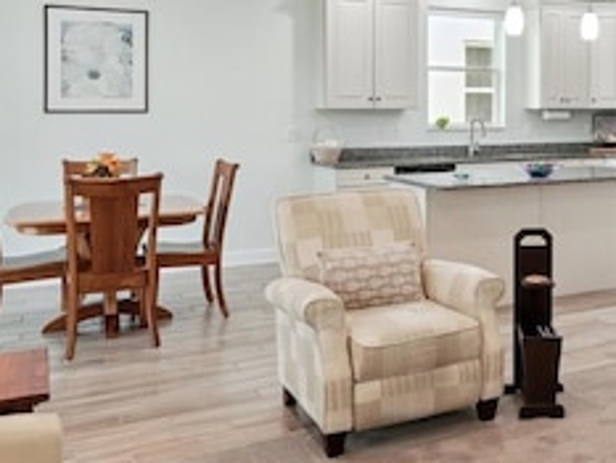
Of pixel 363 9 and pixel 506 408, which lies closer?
pixel 506 408

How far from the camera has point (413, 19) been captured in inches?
289

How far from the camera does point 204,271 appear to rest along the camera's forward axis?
19.1 feet

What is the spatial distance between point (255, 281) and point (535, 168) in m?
2.40

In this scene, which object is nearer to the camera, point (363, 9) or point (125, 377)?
point (125, 377)

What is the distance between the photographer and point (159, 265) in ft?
17.1

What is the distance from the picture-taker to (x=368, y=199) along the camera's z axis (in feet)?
12.6

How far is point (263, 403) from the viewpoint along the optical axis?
401 centimetres

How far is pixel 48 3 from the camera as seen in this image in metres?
6.71

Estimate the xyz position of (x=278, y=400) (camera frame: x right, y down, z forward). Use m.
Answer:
(-0.10, 0.78, 4.02)

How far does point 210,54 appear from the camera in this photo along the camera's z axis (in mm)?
7099

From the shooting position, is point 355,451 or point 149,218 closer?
point 355,451

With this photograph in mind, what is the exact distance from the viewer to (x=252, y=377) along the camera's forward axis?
4393mm

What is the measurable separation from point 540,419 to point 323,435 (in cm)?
95

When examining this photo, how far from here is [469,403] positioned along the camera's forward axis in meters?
3.48

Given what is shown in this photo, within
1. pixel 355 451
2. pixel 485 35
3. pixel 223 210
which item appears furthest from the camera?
pixel 485 35

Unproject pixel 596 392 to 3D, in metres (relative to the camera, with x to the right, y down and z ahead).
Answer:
(1.38, 0.78, 3.74)

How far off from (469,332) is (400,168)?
4114 mm

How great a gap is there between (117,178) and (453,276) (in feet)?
7.52

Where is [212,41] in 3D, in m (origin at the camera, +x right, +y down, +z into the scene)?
(-0.77, -1.64, 7.08)

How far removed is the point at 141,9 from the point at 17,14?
88 centimetres

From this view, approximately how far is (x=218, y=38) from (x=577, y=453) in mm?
5046

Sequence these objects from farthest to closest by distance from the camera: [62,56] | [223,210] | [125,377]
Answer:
[62,56] → [223,210] → [125,377]
